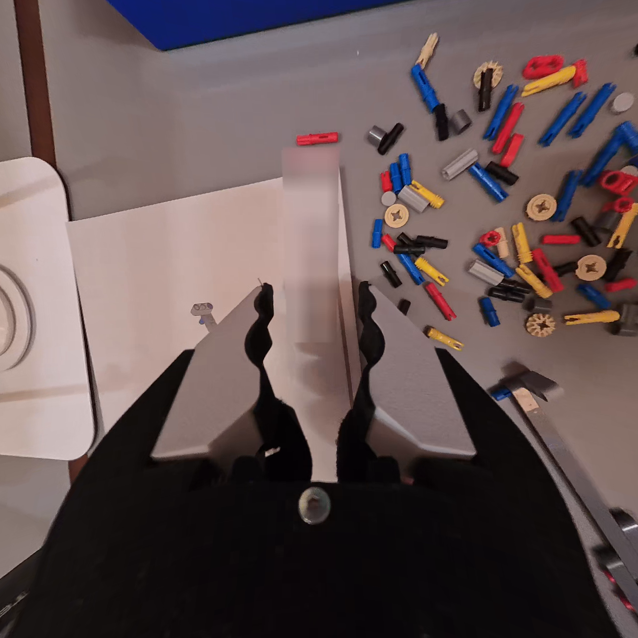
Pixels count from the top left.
Q1. Depth to the lone red pin at (317, 138), please.
Options: 0.151 meters | 0.092 meters
A1. 0.151 meters

Q2. Find the distance between the open instruction booklet at (172, 259) and the camera.
Options: 0.099 meters | 0.177 meters
A2. 0.177 meters

Q3. Relative to the point at (482, 377), how far back does the point at (76, 43) sit?
A3. 0.028 meters

Q4. what is distance of the point at (280, 469) to the camera
Options: 0.122 meters | 0.171 meters
A4. 0.171 meters

Q5. depth check: the point at (53, 494) beyond the point at (261, 143)?
Options: No | Yes
A5. Yes

